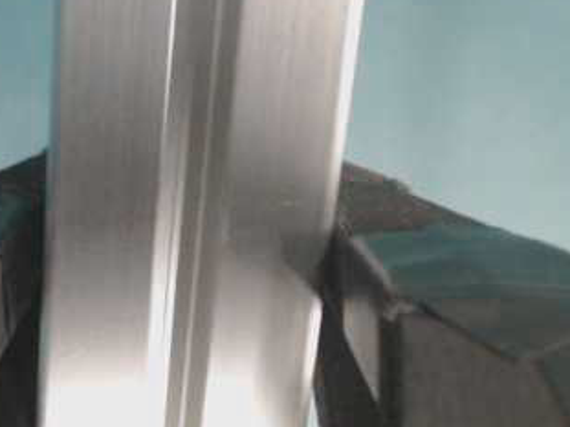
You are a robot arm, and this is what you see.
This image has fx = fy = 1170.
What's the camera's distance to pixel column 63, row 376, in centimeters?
approximately 12.4 cm

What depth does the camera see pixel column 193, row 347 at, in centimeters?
approximately 12.7 cm

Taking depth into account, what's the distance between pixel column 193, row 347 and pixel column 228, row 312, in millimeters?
approximately 7 mm

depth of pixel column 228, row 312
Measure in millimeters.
approximately 123 mm

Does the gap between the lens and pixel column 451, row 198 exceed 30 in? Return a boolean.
false

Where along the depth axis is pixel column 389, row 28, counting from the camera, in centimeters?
approximately 37.2 cm

